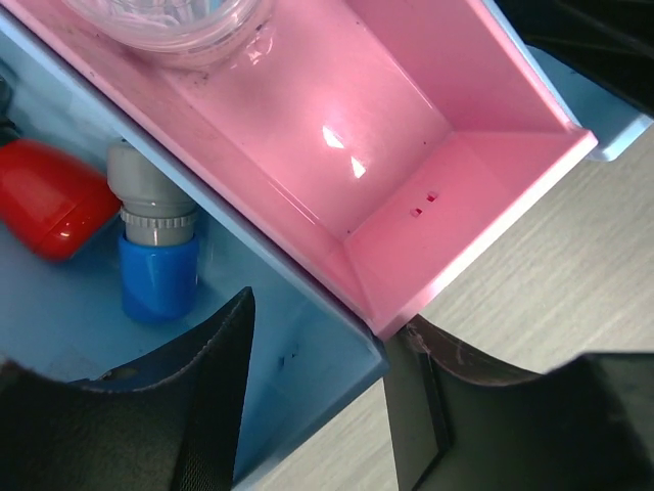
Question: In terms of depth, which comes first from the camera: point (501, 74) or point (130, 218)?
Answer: point (501, 74)

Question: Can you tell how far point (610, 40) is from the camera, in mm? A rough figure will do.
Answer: around 91 mm

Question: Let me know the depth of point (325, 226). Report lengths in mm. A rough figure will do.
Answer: around 173 mm

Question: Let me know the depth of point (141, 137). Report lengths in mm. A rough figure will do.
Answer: around 90 mm

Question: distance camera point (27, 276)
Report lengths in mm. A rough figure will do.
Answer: around 132 mm

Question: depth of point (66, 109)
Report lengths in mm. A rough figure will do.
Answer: around 152 mm

